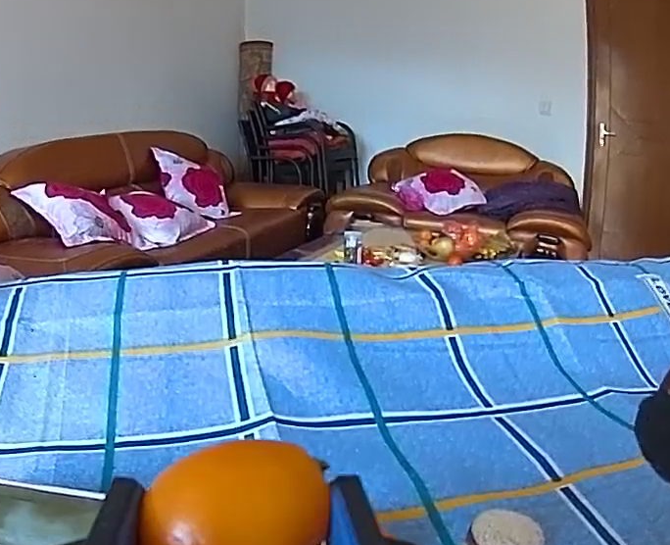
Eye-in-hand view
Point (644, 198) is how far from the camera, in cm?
391.7 centimeters
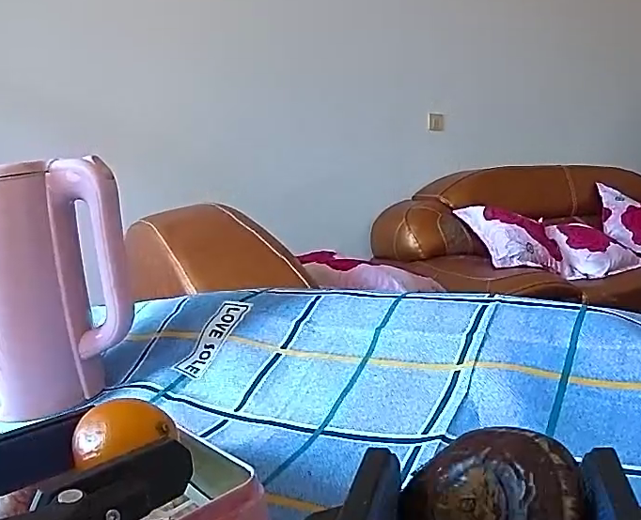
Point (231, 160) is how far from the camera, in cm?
248.8 centimeters
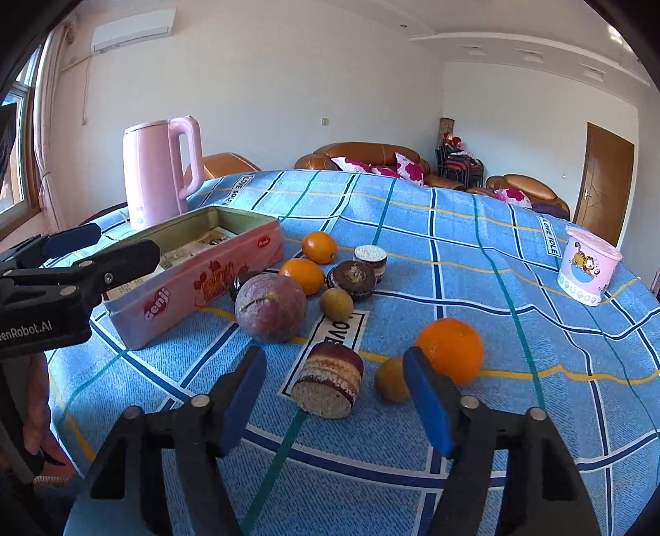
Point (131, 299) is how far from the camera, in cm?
14.3 centimeters
